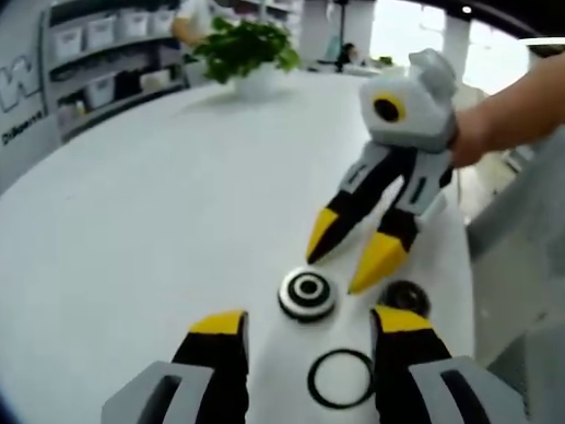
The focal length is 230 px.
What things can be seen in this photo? Two grippers with yellow tips, small round parts, a black ring outline, a white table, a green plant, shelves with bins, a person's arm
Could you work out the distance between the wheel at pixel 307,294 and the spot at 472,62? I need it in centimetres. 555.0
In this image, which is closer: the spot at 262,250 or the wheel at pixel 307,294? wheel at pixel 307,294
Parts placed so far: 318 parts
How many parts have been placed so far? So far, 318 parts have been placed.
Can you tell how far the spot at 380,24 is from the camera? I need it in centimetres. 327.0
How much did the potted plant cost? I can't tell the plant's price from a photo.
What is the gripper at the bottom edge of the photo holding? Nothing, its jaws are open
